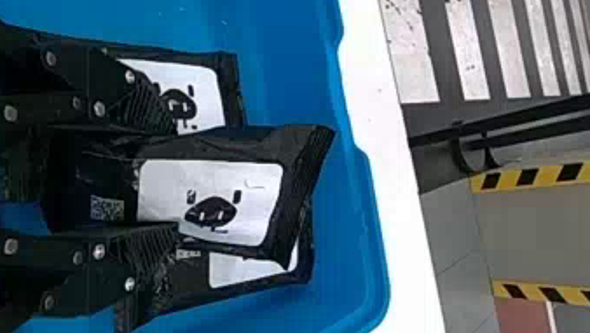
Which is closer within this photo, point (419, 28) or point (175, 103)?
point (175, 103)

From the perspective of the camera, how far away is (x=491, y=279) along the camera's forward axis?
210.3cm

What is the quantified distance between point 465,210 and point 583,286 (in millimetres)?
634

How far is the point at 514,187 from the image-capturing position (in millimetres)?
1989

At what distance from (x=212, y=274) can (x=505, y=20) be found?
347.5 centimetres

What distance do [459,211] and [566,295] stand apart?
635 millimetres

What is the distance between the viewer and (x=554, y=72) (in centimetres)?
370.4

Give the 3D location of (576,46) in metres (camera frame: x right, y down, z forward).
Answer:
(3.348, -1.431, 4.486)

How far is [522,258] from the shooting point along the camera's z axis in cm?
197.0

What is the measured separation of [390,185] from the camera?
1.342 ft

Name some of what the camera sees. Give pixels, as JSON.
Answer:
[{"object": "uppermost black packet", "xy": [297, 180]}]

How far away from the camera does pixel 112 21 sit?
0.801 ft

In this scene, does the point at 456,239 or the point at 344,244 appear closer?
the point at 344,244

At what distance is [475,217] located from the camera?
2.119 meters

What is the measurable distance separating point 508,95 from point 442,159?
1241mm

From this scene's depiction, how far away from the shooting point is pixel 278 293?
29.0 centimetres

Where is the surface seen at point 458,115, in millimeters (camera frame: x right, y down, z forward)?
(951, -294, 2206)

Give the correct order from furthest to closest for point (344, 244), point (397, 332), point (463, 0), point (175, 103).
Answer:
1. point (463, 0)
2. point (397, 332)
3. point (344, 244)
4. point (175, 103)
